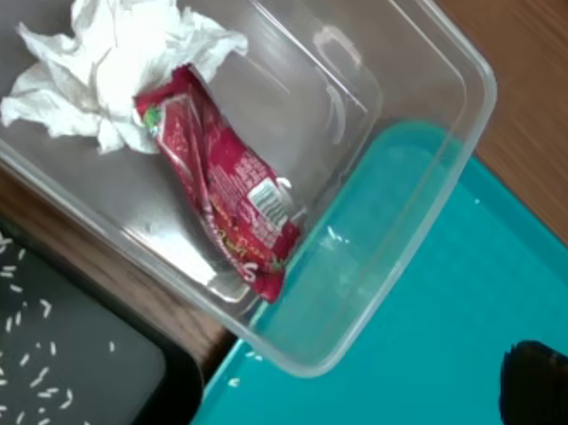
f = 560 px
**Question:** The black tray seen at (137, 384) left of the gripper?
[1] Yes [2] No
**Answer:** 1

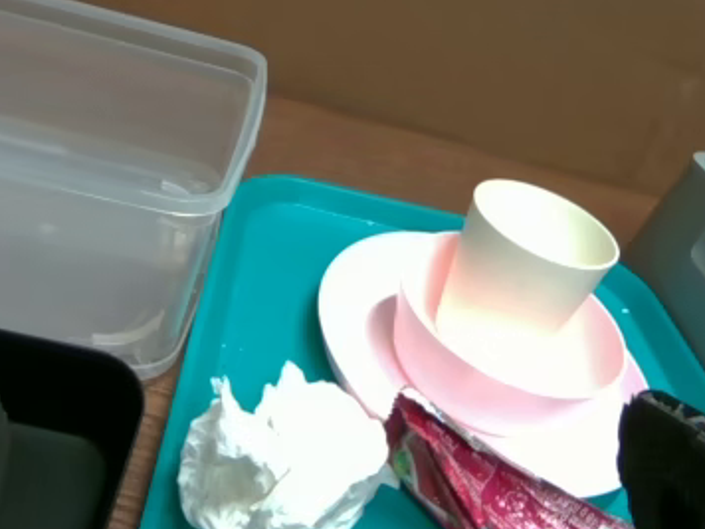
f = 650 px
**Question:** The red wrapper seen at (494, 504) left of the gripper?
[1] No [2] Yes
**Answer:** 1

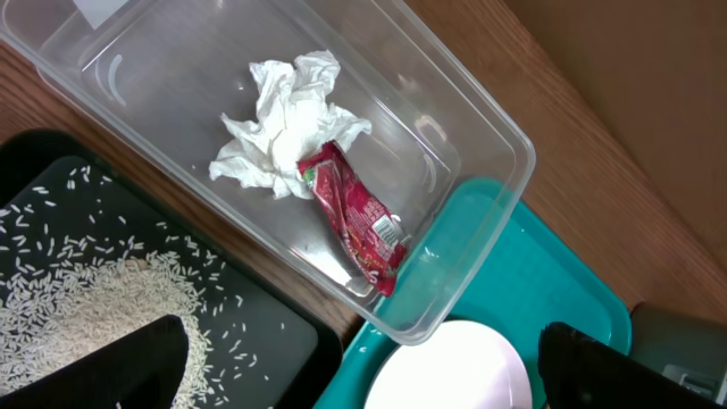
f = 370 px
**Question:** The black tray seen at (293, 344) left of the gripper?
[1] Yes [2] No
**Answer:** 1

